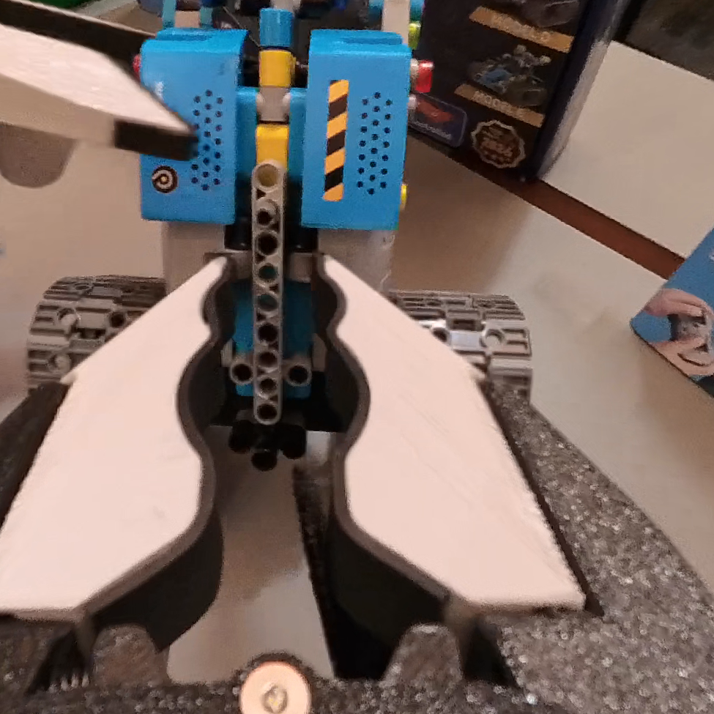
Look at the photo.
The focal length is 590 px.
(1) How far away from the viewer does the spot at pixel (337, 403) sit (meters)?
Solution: Its depth is about 0.110 m.
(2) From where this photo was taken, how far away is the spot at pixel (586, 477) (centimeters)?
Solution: Somewhere near 8.3 cm.
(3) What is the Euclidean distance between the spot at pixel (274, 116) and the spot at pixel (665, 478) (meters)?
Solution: Just about 0.213 m.
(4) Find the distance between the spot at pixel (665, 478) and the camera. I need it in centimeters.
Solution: Around 25.8 cm.
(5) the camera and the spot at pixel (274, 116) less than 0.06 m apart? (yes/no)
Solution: No.
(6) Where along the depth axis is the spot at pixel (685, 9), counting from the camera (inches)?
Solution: Roughly 68.7 in from the viewpoint.
